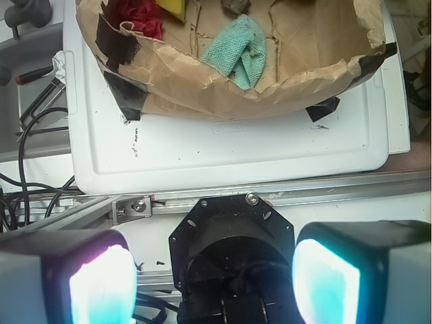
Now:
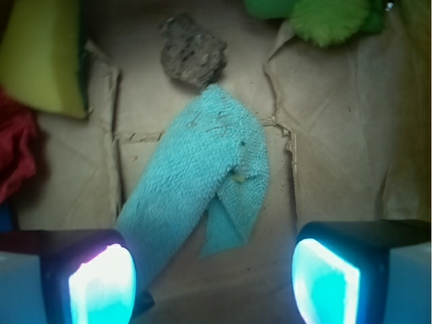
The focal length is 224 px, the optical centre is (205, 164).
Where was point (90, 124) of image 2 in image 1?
[184, 27]
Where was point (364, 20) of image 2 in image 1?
out of view
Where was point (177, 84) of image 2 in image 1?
[226, 14]
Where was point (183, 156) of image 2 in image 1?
[229, 36]
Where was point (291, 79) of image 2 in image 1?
[282, 17]
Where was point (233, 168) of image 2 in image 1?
[249, 43]
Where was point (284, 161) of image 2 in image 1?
[274, 56]
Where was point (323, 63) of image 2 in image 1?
[298, 10]
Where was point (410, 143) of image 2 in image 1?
[338, 48]
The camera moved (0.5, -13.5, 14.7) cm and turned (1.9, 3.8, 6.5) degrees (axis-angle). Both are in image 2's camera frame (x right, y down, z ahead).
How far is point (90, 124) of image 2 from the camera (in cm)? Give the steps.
Same point in image 1: (184, 27)
Lens distortion: too large to triangulate
Depth by eye ≈ 12.8 cm
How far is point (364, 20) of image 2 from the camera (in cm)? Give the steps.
Same point in image 1: out of view, so can't triangulate
Depth by eye ≈ 10.3 cm
